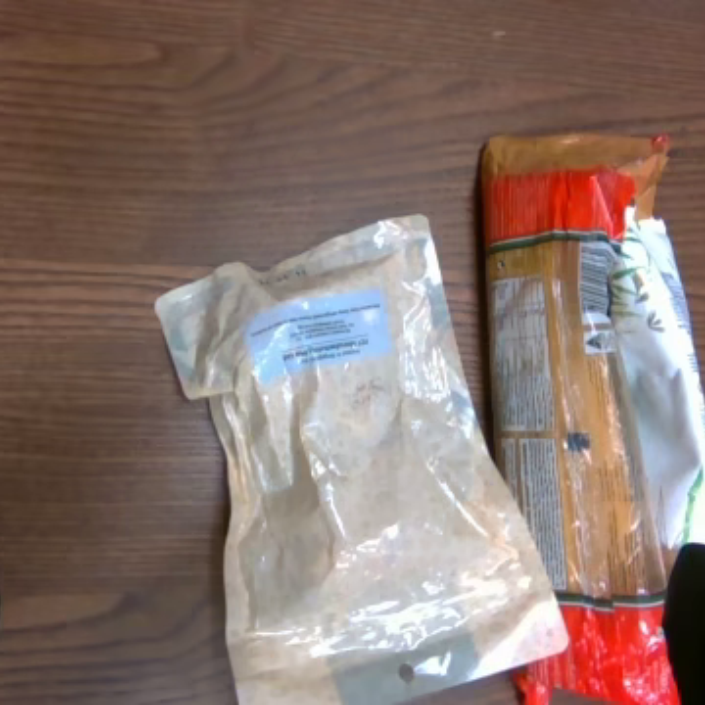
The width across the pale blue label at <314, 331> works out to 0.032 m.
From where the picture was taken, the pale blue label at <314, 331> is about 0.306 m away.
